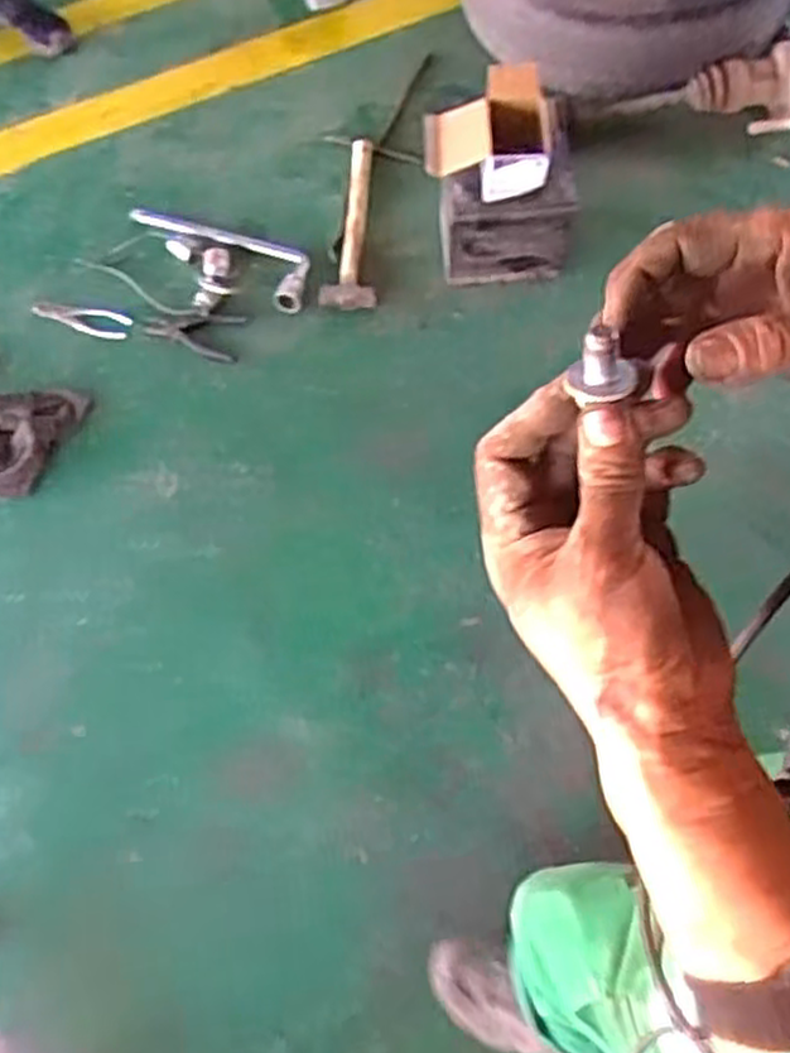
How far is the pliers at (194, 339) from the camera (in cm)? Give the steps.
Edges: (143, 333), (231, 353)
Actual size across the line of sight ~ 17.0 cm
Apparent size = sqrt((231 - 143)**2 + (353 - 333)**2) = 90 px
Focal length ~ 910 px
Distance = focal length * actual size / apparent size = 910 * 17.0 / 90 = 171.9 cm
